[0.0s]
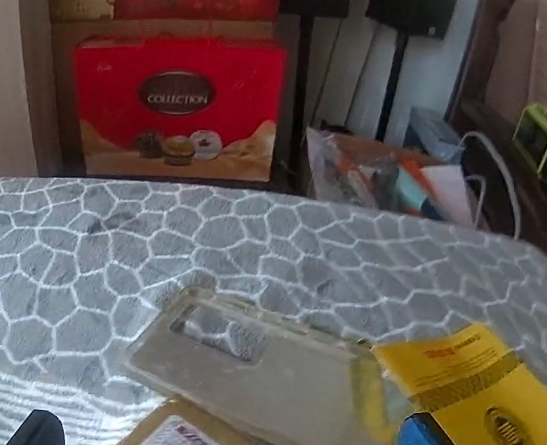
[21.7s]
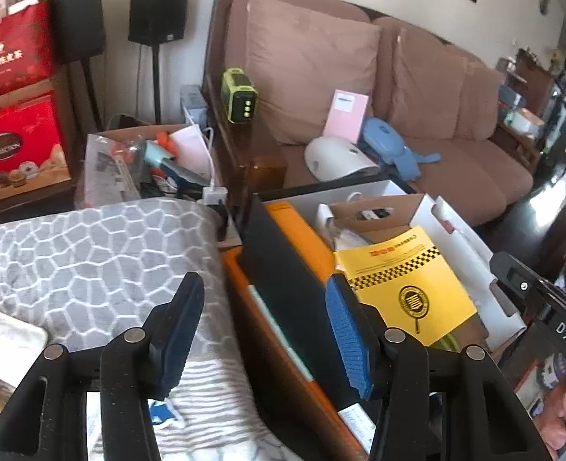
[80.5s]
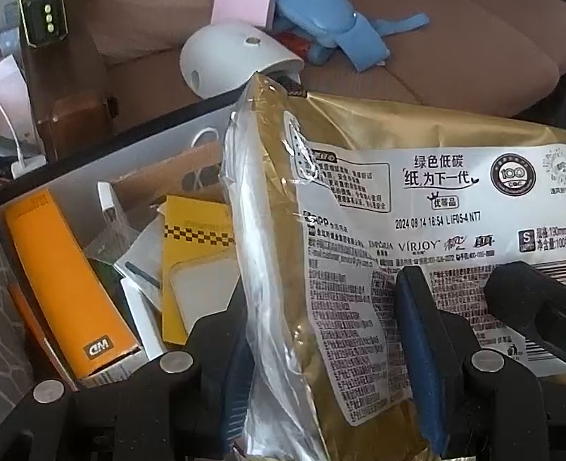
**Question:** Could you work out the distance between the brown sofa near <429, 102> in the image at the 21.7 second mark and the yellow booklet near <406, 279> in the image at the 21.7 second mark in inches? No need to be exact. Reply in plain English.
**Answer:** The brown sofa near <429, 102> in the image at the 21.7 second mark and the yellow booklet near <406, 279> in the image at the 21.7 second mark sit about 48 inches from each other.

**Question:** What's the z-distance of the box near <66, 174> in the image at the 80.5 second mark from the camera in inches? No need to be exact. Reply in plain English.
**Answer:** Relative to the camera, the box near <66, 174> in the image at the 80.5 second mark sits at a depth of 11 inches.

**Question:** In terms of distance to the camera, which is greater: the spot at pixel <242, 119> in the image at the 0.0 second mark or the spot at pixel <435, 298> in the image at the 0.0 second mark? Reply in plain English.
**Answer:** Measured from the camera, the farther of the spot at pixel <242, 119> in the image at the 0.0 second mark and the spot at pixel <435, 298> in the image at the 0.0 second mark is the spot at pixel <242, 119> in the image at the 0.0 second mark.

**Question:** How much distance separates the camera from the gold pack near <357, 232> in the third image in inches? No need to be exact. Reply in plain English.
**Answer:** Along the camera's viewing axis, the gold pack near <357, 232> in the third image is 5 inches out.

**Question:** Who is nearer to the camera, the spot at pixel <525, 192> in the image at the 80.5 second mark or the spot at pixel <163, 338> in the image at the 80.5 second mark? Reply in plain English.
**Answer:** Of the spot at pixel <525, 192> in the image at the 80.5 second mark and the spot at pixel <163, 338> in the image at the 80.5 second mark, the shallower in depth is the spot at pixel <525, 192> in the image at the 80.5 second mark.

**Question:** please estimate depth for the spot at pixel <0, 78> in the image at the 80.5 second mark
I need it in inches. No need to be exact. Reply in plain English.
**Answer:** The spot at pixel <0, 78> in the image at the 80.5 second mark is at a depth of 25 inches.

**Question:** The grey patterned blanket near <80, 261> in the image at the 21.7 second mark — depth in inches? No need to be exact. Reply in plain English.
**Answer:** The distance from the camera to the grey patterned blanket near <80, 261> in the image at the 21.7 second mark comes out to 11 inches.

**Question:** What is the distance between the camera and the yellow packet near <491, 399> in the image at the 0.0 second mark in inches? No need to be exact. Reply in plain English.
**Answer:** From the lens, the yellow packet near <491, 399> in the image at the 0.0 second mark is about 8 inches away.

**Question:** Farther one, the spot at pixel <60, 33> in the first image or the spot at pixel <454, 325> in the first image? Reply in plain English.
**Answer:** Between the spot at pixel <60, 33> in the first image and the spot at pixel <454, 325> in the first image, the one lying at greater depth is the spot at pixel <60, 33> in the first image.

